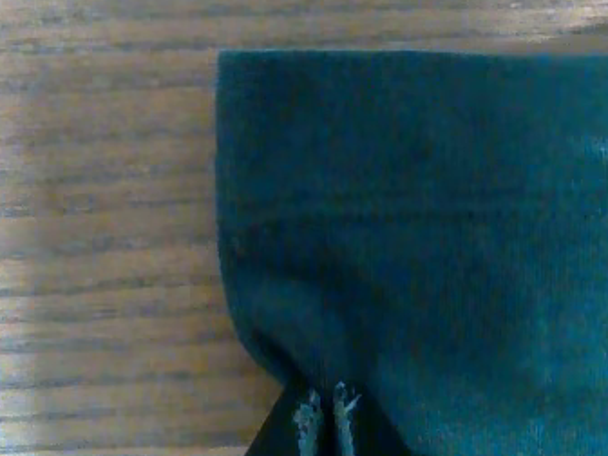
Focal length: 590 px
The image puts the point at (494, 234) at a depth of 3.8 inches.
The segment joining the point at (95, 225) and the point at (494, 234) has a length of 2.6 inches.
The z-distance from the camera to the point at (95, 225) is 3.8 inches.
